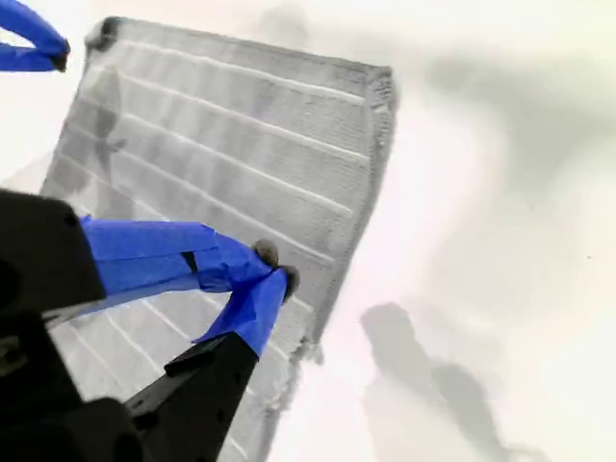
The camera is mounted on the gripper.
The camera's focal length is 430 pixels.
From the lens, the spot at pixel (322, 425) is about 18.1 cm away.
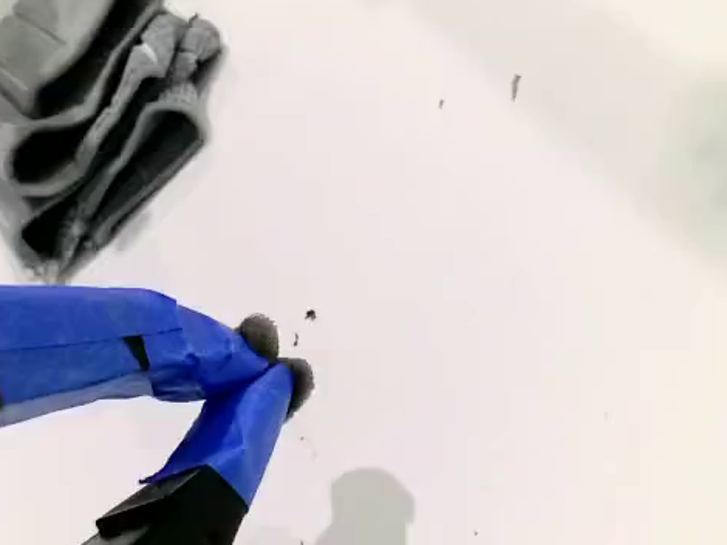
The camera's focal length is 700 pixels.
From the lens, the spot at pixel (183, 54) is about 23.5 cm away.
